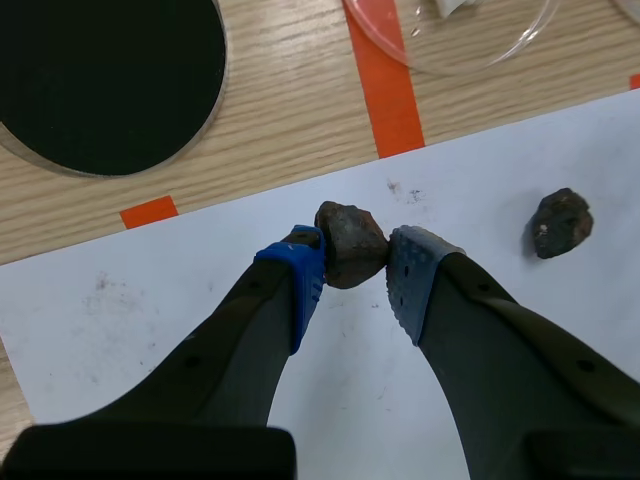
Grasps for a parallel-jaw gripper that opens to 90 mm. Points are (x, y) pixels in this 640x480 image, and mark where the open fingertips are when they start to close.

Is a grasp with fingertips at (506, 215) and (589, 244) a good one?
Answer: Yes

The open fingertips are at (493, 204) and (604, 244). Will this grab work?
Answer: Yes

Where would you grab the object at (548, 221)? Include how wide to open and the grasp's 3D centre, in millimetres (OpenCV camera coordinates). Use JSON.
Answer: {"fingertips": [[511, 256], [590, 192]], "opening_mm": 44, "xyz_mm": [97, -10, 167]}

